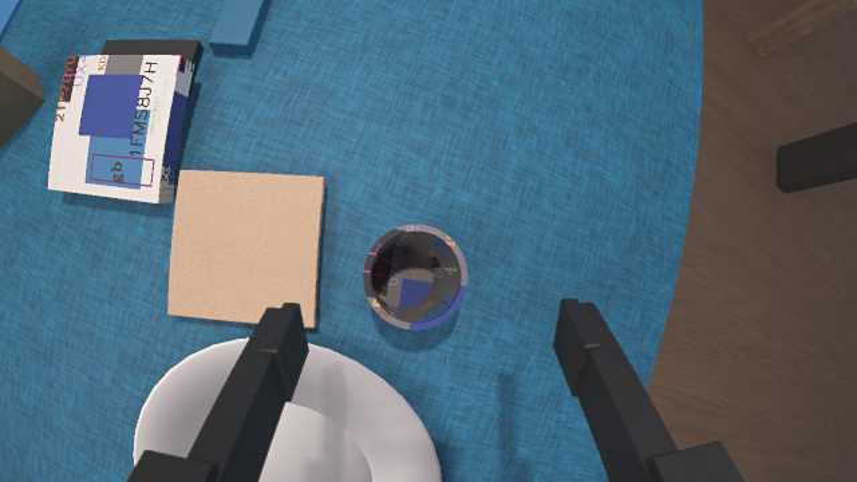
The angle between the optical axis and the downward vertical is 12°.
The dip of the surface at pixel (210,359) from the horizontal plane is 20°.
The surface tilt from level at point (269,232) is 0°.
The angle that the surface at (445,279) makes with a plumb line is 4°.
